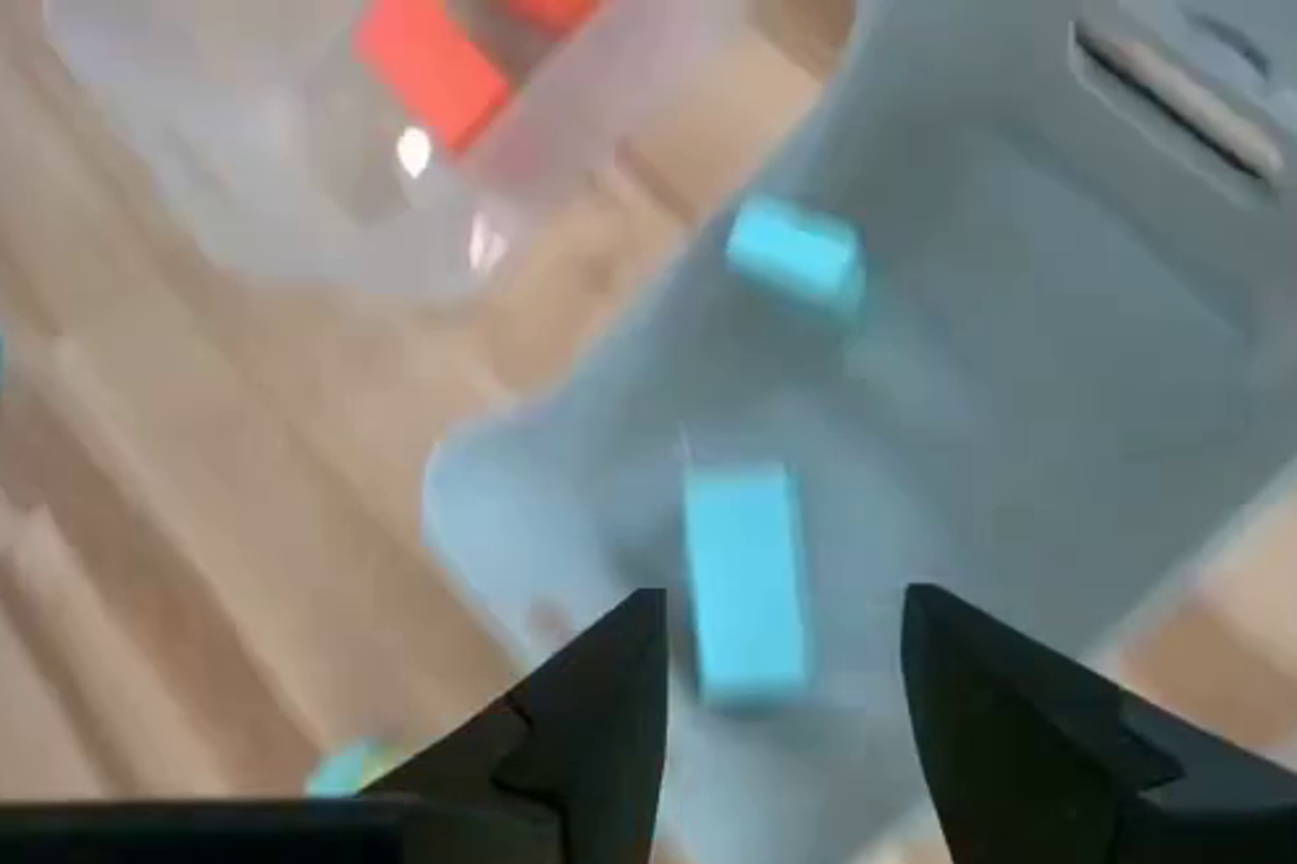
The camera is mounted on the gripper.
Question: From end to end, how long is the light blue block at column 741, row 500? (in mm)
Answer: Roughly 64 millimetres

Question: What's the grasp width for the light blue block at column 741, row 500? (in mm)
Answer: Roughly 31 millimetres

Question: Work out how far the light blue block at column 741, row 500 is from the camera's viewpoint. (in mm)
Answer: Roughly 238 millimetres

